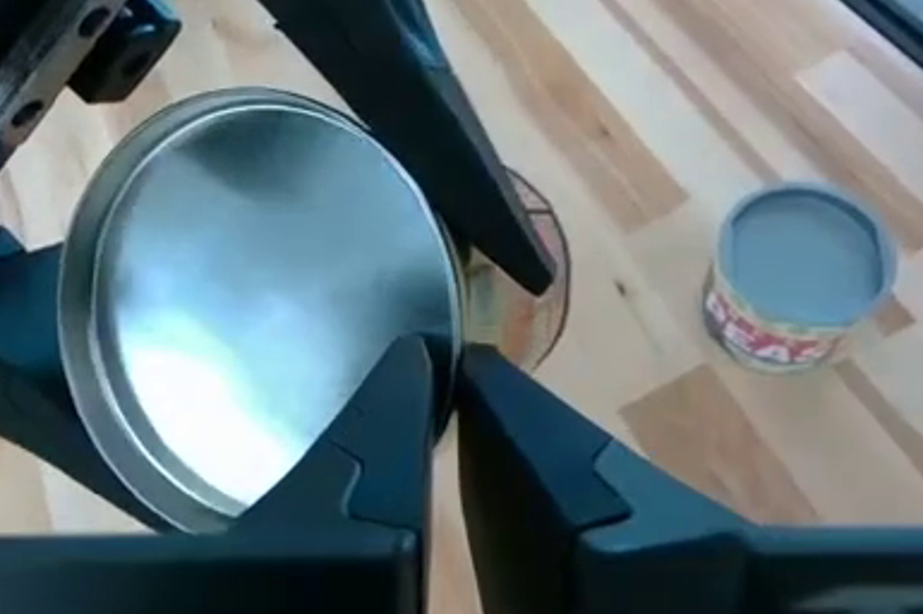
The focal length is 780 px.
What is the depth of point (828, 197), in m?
0.318
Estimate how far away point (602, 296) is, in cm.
37.3
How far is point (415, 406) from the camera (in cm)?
8.4
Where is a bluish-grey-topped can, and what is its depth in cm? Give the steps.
Location: (801, 274)
Edge pixels: (722, 345), (857, 203)
Apparent size = sqrt((857 - 722)**2 + (345 - 203)**2) = 196 px
Physical size ~ 7.9 cm
Distance from the camera = focal length * physical size / apparent size = 780 * 7.9 / 196 = 31.4 cm
